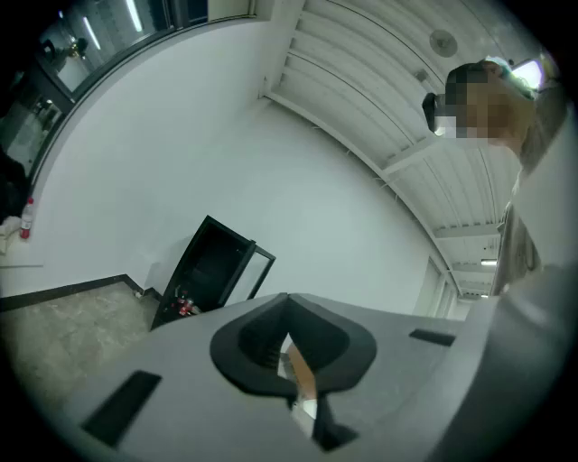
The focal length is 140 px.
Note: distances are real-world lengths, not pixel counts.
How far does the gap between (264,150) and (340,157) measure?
1.044 m

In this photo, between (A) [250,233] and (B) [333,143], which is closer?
(A) [250,233]

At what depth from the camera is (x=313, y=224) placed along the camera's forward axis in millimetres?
1449

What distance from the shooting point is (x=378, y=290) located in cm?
161.9

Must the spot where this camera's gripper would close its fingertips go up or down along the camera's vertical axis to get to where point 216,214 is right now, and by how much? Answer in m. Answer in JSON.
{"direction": "up", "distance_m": 0.201}

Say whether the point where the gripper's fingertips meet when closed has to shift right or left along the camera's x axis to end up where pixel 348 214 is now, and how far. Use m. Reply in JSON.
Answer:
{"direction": "right", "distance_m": 0.718}

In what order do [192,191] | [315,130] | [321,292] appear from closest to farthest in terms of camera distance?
[192,191], [321,292], [315,130]

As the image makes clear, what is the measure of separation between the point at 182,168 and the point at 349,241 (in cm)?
198.2

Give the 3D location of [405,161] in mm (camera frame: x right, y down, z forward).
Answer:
(1477, -874, 1303)

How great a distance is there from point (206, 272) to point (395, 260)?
2454mm

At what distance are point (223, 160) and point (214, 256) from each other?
0.988 metres

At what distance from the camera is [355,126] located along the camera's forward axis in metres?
1.463

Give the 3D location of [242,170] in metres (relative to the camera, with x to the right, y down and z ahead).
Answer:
(-0.485, -0.624, 1.312)

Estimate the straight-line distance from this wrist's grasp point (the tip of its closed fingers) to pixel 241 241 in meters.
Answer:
0.839

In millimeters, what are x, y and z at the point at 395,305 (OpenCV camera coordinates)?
(1706, 1222, 1704)

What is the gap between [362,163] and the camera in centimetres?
179.9

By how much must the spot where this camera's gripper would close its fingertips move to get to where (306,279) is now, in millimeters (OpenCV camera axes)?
(172, 458, 1244)

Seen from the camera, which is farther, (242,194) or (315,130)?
(315,130)

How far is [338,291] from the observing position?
1.439 m

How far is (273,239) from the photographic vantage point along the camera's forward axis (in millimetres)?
1311

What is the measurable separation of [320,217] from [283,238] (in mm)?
485

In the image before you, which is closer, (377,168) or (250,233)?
(250,233)

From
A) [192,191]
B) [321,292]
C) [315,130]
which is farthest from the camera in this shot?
[315,130]

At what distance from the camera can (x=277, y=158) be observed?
1434mm

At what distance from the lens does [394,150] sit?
1.438m

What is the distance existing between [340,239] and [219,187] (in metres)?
1.429

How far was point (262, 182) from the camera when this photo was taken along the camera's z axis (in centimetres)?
135.2
